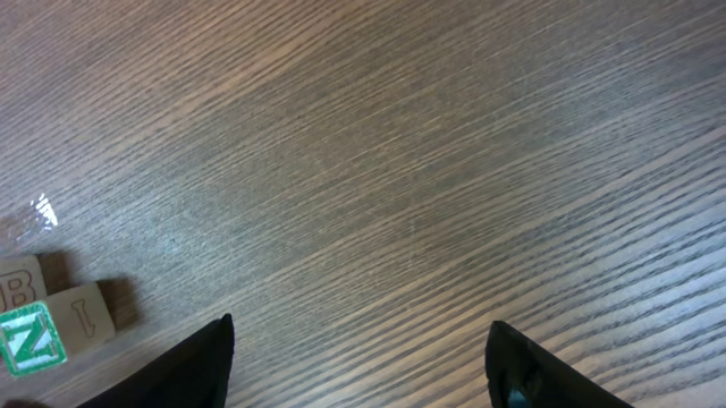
> Tell me the along-axis distance from the gripper's tips to the green-marked cube at x=31, y=346. Roughly is fine. Spell it out.
five centimetres
> Quick one: is the green-marked cube at x=31, y=346 leftward of the tool tip? Return a boolean.
true
> What's the gripper-frame vertical offset between the gripper's line and the green-marked cube at x=31, y=346? Roughly is fine. Spell it out.
down five centimetres
